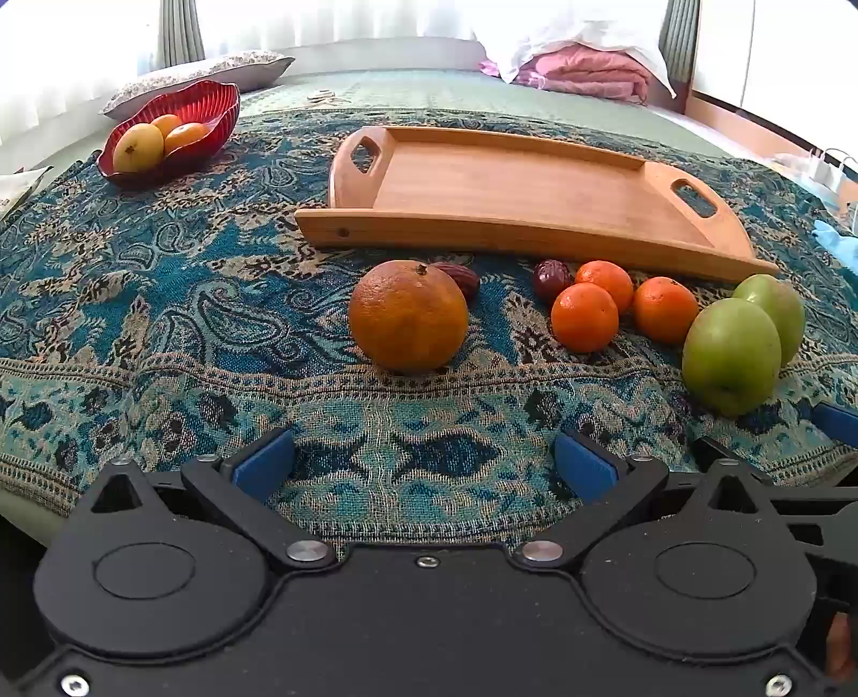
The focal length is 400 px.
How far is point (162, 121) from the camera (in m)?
0.40
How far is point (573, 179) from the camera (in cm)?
36.3
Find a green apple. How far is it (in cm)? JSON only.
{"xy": [731, 351], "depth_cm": 14.2}
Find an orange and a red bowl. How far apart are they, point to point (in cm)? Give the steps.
Orange: pixel (406, 308), depth ≈ 15.5 cm
Red bowl: pixel (209, 102), depth ≈ 45.9 cm
Offset across the image ≈ 46.5 cm
Depth offset = 45.9 - 15.5 = 30.4 cm
Total distance = √(offset across the image² + depth offset²) = √(46.5² + 30.4²) = 55.6 cm
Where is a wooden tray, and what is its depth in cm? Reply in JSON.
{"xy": [433, 187], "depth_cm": 32.0}
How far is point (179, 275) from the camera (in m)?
0.21
